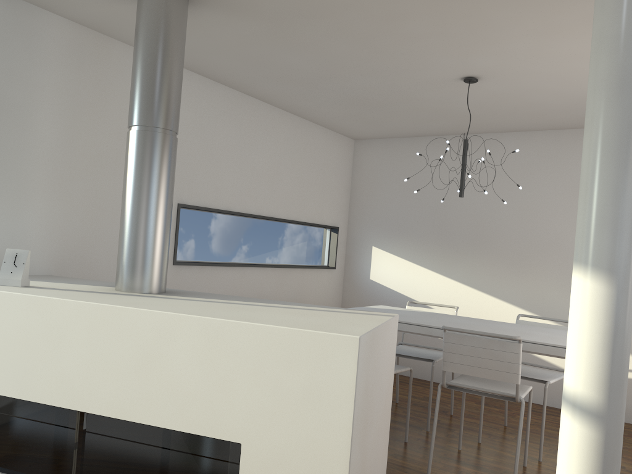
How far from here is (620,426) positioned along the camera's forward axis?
1.37 meters

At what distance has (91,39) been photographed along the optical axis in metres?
3.00

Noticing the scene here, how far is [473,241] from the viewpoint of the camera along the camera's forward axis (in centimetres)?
472

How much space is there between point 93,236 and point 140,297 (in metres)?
1.07

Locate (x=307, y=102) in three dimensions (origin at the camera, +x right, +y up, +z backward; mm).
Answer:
(-63, 1130, -4145)

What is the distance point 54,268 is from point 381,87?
7.52ft

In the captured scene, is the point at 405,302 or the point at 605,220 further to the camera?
the point at 405,302

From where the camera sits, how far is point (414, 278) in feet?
16.4

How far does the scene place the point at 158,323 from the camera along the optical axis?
1.85 m

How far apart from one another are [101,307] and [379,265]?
3556 mm

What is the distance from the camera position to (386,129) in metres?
4.86

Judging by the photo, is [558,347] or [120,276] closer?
[120,276]

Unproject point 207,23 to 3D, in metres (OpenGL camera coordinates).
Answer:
(-0.55, 1.16, -2.80)

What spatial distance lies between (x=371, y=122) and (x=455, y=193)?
980 millimetres

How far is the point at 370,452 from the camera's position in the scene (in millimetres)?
1960

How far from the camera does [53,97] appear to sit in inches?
112

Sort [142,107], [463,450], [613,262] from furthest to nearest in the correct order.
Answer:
1. [463,450]
2. [142,107]
3. [613,262]

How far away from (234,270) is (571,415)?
2.99 metres

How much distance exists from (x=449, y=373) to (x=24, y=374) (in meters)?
3.61

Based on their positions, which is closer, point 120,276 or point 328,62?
point 120,276

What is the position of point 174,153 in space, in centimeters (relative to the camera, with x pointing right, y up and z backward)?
(-63, 44, -246)

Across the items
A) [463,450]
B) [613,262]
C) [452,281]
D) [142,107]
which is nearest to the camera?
[613,262]

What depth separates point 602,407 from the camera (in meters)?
1.36
